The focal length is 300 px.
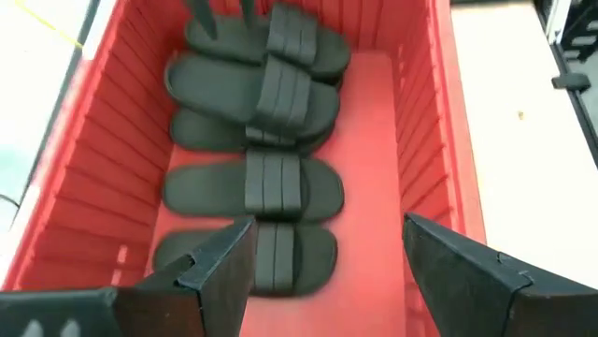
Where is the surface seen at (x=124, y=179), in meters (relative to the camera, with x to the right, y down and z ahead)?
(-0.242, 0.010, 0.412)

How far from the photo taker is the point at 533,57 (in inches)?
21.91

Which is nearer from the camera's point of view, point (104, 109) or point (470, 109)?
point (104, 109)

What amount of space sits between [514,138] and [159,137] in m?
0.587

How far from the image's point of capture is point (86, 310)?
1.40 inches

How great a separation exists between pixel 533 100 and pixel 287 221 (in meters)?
0.478

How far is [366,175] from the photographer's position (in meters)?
0.479

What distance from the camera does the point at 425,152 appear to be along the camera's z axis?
0.348m

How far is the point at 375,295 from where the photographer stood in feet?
1.361

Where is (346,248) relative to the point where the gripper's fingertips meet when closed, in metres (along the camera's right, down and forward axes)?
(0.055, 0.092, 0.331)

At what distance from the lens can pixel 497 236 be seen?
0.445 meters

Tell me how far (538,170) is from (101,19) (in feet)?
2.204

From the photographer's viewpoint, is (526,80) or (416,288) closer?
(416,288)

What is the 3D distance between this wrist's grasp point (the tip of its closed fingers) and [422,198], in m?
0.280

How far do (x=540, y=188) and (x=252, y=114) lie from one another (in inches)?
17.91

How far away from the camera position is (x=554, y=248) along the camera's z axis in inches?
16.98

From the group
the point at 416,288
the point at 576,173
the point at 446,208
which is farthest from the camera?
the point at 576,173

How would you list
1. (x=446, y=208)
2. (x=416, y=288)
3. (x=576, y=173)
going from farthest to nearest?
(x=576, y=173), (x=416, y=288), (x=446, y=208)

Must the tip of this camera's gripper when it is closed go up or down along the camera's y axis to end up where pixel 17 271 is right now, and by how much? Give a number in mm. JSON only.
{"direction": "down", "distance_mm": 71}

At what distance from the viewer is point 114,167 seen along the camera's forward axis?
392mm

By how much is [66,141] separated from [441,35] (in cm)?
43.0

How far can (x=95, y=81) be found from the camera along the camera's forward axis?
0.361 m

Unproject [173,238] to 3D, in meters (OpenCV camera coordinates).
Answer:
(-0.191, 0.099, 0.449)

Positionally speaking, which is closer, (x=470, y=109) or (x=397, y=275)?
(x=397, y=275)

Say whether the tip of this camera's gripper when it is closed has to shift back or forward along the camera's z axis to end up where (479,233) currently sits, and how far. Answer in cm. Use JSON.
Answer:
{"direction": "forward", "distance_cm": 14.0}

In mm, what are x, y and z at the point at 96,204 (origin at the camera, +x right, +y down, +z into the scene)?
(-248, 39, 363)

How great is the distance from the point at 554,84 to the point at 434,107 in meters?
0.377
